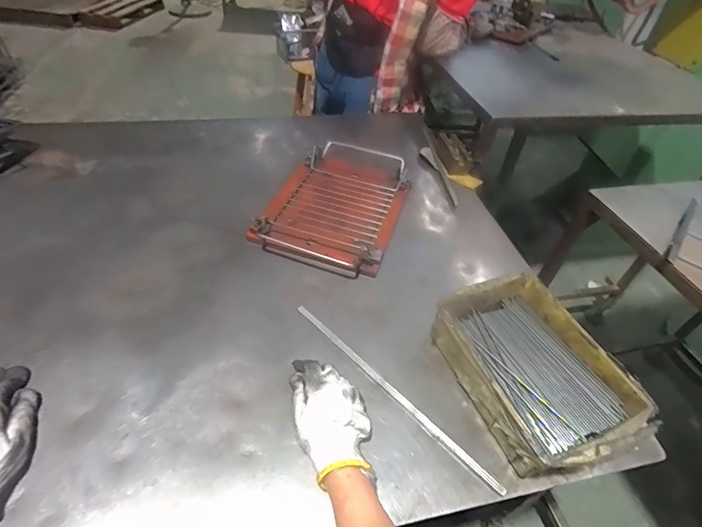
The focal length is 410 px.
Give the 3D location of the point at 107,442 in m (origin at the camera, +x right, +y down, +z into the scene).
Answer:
(-0.285, 0.209, 0.479)

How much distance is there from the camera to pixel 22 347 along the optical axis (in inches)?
21.76

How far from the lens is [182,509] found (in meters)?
0.45

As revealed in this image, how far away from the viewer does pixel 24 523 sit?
418 mm

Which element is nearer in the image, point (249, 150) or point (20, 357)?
point (20, 357)

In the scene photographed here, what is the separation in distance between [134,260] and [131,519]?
39.5 centimetres

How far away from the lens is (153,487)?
1.488ft

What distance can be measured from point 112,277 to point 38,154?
0.45 m

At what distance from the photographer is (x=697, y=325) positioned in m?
1.39

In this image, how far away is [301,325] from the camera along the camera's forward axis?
0.60 meters

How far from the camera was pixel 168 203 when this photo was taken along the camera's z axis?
2.653ft

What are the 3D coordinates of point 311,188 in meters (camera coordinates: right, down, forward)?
(-0.083, -0.155, 0.852)

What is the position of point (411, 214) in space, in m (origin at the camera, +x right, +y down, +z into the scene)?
(0.123, -0.099, 0.833)

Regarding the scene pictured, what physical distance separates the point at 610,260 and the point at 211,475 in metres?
1.80

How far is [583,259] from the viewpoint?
1.80 m

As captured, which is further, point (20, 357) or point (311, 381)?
point (20, 357)

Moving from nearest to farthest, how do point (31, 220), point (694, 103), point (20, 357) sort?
point (20, 357) < point (31, 220) < point (694, 103)

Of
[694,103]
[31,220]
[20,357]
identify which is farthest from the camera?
[694,103]

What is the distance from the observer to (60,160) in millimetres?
876

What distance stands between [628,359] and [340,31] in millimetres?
1477

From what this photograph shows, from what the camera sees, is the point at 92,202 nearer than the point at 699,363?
Yes

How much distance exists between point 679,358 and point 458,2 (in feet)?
4.45

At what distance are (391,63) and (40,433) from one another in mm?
1079
